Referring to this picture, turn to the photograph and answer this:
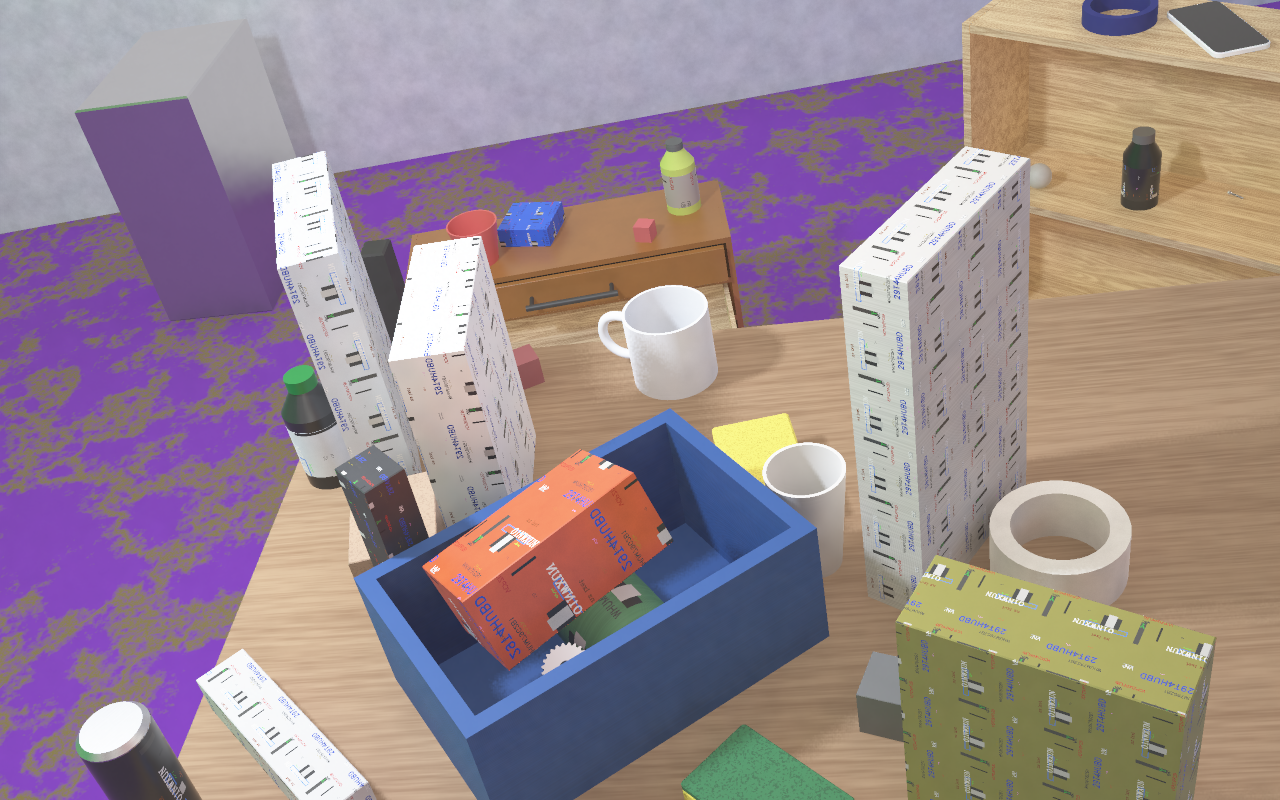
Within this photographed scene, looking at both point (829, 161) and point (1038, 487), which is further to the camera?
point (829, 161)

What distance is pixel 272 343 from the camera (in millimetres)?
3054

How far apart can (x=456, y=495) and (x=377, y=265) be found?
1540 millimetres

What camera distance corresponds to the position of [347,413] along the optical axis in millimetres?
1200

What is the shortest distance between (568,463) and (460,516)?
154 mm

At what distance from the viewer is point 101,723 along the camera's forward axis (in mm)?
945

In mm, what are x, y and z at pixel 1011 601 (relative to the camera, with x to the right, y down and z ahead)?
(220, 119, 791)

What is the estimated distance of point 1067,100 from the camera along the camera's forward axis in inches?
79.76

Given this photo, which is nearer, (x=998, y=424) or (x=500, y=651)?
(x=500, y=651)

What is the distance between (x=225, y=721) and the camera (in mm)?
1089

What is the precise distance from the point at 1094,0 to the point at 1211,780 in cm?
121.9

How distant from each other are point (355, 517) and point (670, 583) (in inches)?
10.71

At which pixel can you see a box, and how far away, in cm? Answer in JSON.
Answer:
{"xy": [939, 367], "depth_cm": 95.2}

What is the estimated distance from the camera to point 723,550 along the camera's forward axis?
1151 millimetres

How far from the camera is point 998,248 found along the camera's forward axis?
0.97 m

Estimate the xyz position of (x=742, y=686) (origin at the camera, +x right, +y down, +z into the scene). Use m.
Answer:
(0.080, 0.223, 1.041)

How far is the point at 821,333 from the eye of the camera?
4.590 ft

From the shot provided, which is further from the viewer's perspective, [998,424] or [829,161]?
[829,161]
